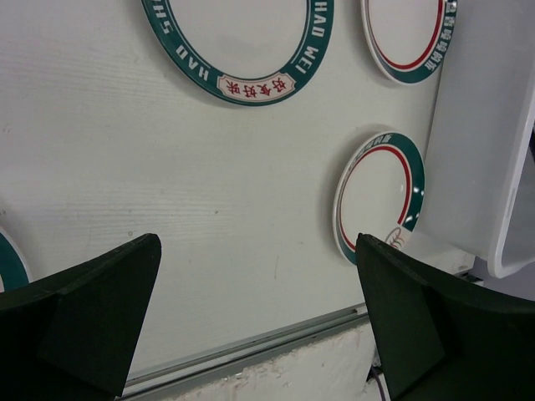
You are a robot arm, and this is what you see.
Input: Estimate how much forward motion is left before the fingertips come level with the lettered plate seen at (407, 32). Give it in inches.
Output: 14.8
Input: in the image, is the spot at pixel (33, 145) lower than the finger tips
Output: no
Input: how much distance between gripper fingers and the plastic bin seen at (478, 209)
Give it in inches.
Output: 16.5
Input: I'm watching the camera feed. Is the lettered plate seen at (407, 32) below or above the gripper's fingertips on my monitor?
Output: above
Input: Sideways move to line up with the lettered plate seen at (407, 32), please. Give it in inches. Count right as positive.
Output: 7.6
